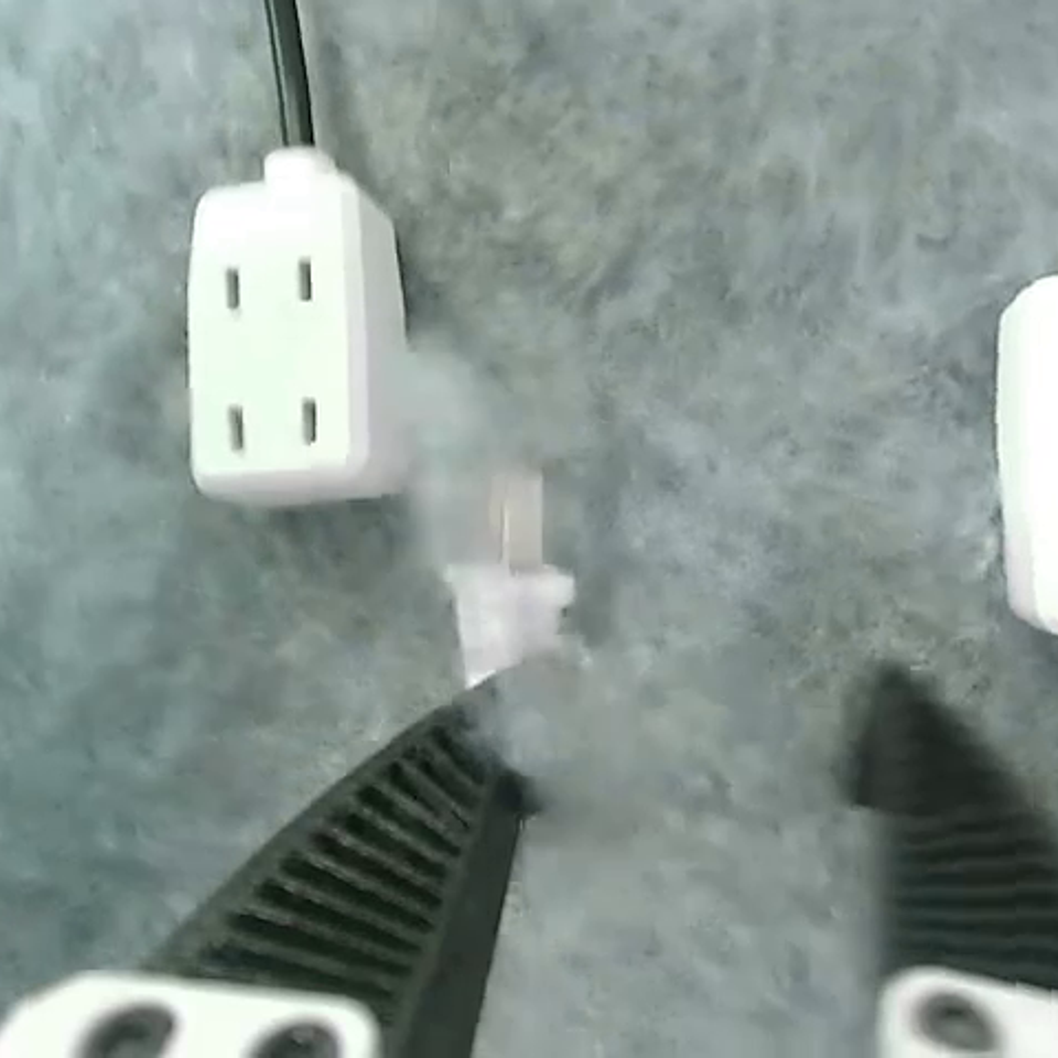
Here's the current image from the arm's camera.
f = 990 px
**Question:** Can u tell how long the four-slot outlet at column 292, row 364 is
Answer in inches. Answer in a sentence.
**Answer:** It's about 2.3 inches long.

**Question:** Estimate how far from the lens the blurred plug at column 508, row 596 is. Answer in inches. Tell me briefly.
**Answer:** 6.5 inches from the camera.

